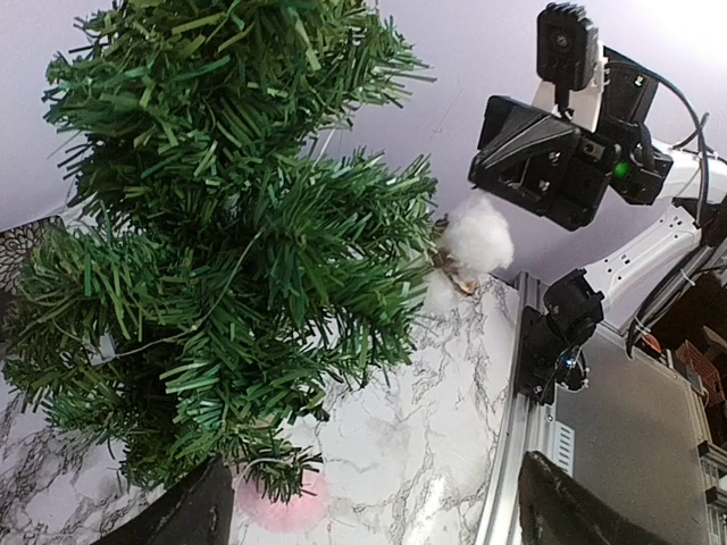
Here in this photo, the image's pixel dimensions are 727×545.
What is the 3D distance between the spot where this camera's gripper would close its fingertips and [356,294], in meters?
0.06

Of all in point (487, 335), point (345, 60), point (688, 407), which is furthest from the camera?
point (688, 407)

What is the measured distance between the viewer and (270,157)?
0.454 ft

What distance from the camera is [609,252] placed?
2.130ft

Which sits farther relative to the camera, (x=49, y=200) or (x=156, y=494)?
(x=49, y=200)

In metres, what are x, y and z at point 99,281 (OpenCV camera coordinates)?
(-0.087, 0.000, 0.102)

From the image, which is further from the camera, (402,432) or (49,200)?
(49,200)

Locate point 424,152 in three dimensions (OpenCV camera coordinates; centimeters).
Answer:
(10.2, -24.2, 69.7)

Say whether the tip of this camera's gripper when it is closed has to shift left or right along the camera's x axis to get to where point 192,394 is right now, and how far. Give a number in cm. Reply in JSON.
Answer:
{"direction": "left", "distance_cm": 6.4}

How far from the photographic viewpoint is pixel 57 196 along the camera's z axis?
0.46 m

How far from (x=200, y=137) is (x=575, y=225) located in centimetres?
23.2

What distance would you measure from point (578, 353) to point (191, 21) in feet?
2.24

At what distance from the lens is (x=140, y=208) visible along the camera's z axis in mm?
126

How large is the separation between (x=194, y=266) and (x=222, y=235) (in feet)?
0.05

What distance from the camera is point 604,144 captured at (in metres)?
0.21

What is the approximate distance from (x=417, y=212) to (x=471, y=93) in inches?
20.97

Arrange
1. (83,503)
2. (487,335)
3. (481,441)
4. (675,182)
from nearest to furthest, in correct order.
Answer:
(83,503) → (675,182) → (481,441) → (487,335)

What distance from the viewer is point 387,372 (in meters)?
0.46

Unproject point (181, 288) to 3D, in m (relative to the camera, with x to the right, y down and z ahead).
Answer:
(-0.067, 0.003, 0.125)

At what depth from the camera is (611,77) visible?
0.780 feet

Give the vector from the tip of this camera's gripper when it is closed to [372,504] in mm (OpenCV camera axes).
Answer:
(0, 166, 238)

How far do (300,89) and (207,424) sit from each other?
12.4 centimetres

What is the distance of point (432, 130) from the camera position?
0.67 meters

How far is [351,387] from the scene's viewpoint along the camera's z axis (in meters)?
0.42

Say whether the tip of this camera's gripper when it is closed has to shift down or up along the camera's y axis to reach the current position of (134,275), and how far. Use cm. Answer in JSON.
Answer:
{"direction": "up", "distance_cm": 5.5}

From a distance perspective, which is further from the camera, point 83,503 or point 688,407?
point 688,407

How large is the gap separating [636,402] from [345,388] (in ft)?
1.80
